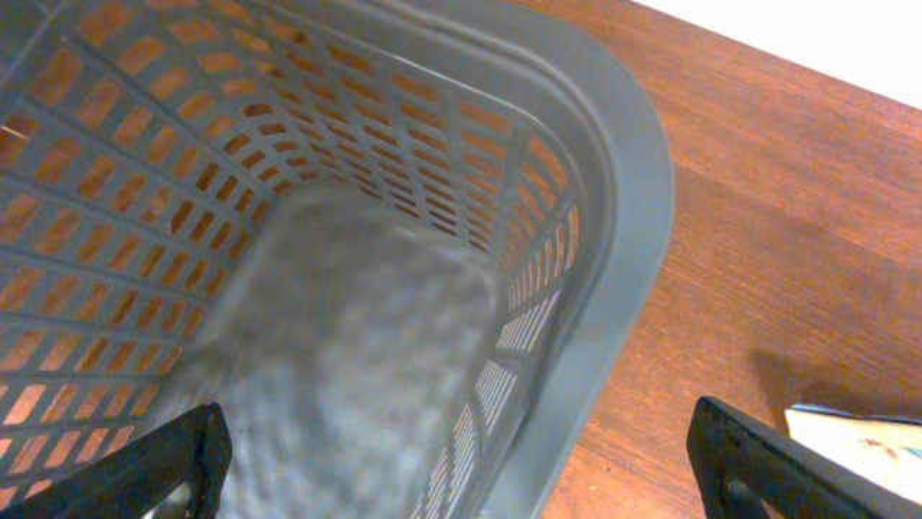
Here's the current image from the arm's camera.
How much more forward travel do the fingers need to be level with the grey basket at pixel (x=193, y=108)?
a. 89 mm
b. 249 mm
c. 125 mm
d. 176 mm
b.
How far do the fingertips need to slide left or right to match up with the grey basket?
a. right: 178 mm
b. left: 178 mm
b.
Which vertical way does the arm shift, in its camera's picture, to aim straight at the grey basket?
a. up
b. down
a.
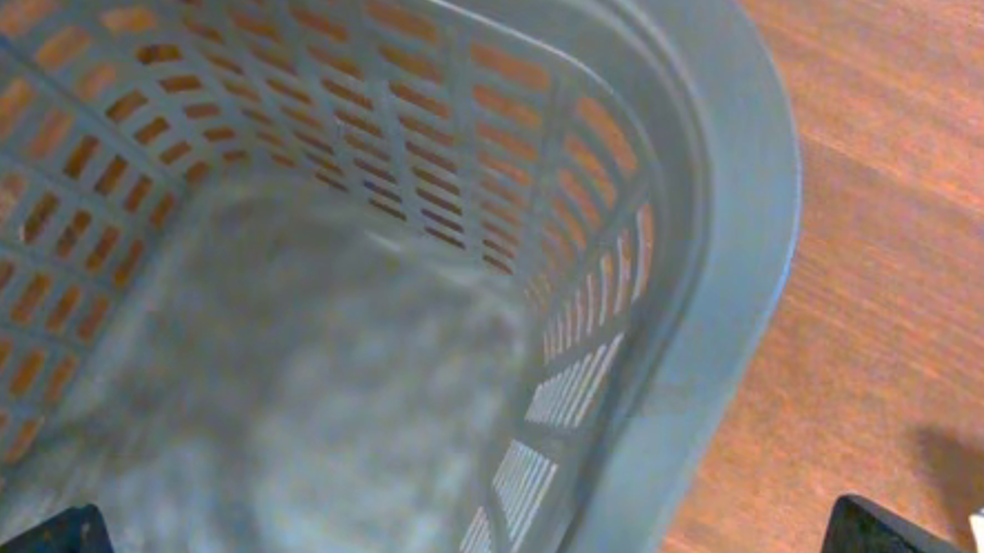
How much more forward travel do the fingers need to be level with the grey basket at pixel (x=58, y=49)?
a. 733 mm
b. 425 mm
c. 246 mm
c.
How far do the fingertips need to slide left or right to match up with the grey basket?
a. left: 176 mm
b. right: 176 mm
a.
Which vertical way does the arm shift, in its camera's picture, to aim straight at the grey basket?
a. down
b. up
b.
